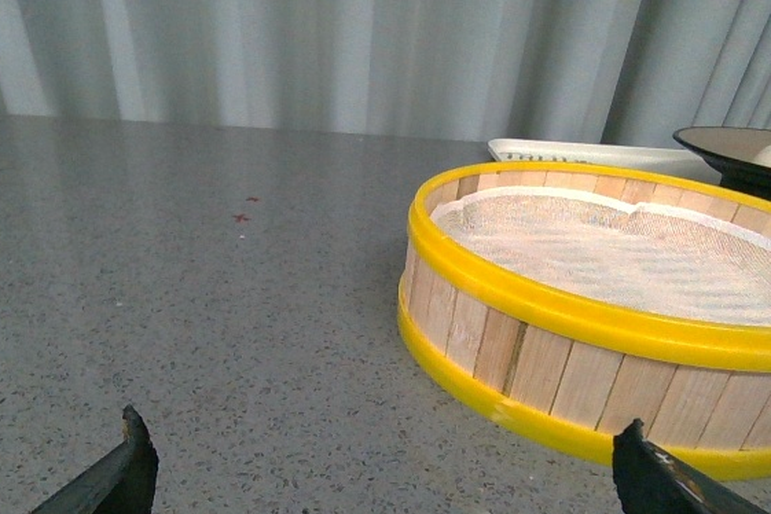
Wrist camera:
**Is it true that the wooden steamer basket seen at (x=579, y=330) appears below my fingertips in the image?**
No.

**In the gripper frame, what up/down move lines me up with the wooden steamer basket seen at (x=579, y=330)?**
1.1 in down.

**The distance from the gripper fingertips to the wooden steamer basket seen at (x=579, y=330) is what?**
5.0 in.

